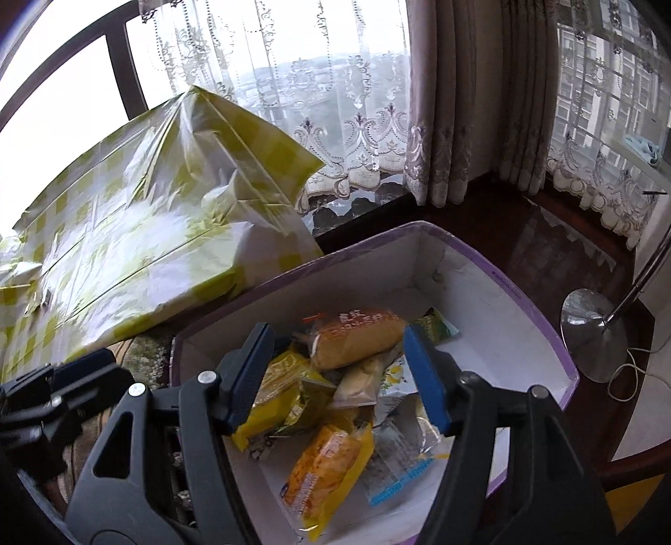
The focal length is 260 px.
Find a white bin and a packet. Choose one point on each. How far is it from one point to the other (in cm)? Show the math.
White bin: at (413, 267), depth ≈ 32.2 cm
Packet: at (355, 336), depth ≈ 25.3 cm
Offset across the image ≈ 10.4 cm
Depth offset = 32.2 - 25.3 = 6.9 cm
Distance = √(offset across the image² + depth offset²) = √(10.4² + 6.9²) = 12.5 cm
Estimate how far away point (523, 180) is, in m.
0.941
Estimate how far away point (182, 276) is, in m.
0.229
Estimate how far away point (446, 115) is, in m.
0.718
